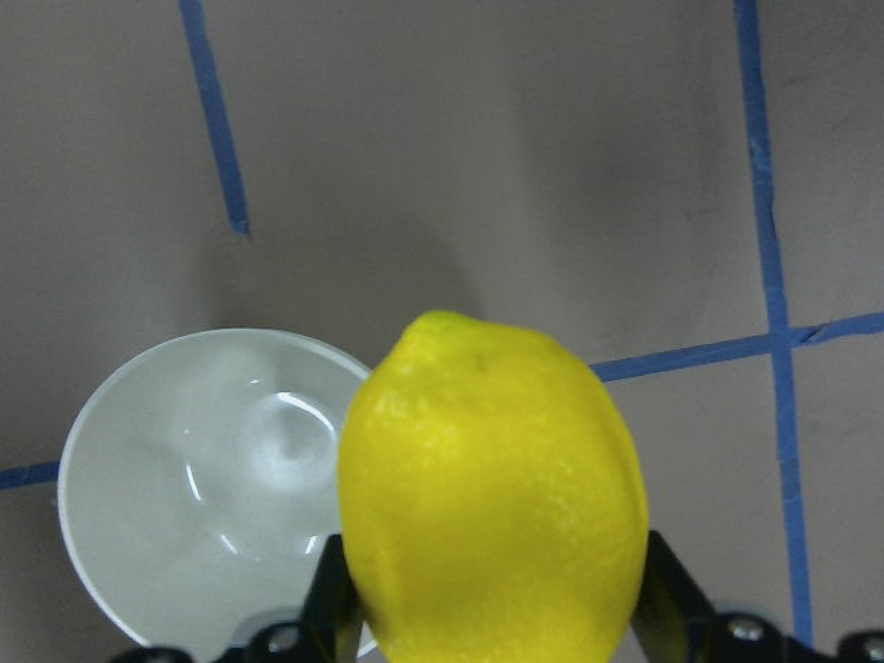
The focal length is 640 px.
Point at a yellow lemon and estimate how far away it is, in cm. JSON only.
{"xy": [492, 489], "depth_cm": 12.2}
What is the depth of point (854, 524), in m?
0.332
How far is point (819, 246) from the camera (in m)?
0.305
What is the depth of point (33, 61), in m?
0.288
